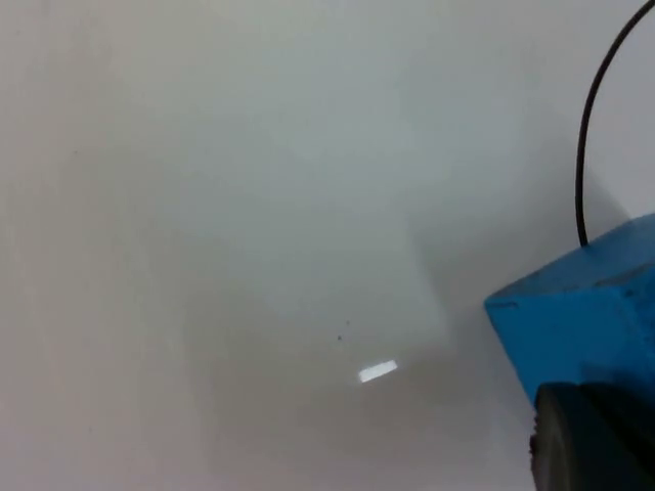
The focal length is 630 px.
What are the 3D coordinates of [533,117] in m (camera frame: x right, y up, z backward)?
(0.054, 0.038, -0.170)

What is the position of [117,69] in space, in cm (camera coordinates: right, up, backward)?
(-5.1, 4.4, -15.0)

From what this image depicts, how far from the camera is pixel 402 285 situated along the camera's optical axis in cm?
15.6

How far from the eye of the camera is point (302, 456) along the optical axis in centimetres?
14.6

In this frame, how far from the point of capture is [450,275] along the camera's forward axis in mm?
159

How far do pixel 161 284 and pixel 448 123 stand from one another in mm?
84

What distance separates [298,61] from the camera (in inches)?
6.26

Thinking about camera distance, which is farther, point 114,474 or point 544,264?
point 544,264

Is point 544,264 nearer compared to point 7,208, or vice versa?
point 7,208

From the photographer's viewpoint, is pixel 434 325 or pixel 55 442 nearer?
pixel 55 442

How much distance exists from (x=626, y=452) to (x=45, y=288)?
0.118 m

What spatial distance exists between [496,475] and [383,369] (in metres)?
0.038

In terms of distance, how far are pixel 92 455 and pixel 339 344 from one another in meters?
0.060

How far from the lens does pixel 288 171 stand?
154mm

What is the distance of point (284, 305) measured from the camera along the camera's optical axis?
0.491 ft

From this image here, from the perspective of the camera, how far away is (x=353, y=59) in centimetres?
16.2

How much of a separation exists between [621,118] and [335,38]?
8.2 centimetres

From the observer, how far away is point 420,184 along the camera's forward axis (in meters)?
0.161

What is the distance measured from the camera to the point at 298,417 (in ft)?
0.482

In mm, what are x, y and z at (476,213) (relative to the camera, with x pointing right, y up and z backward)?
(38, 11, -163)

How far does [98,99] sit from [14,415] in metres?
0.073
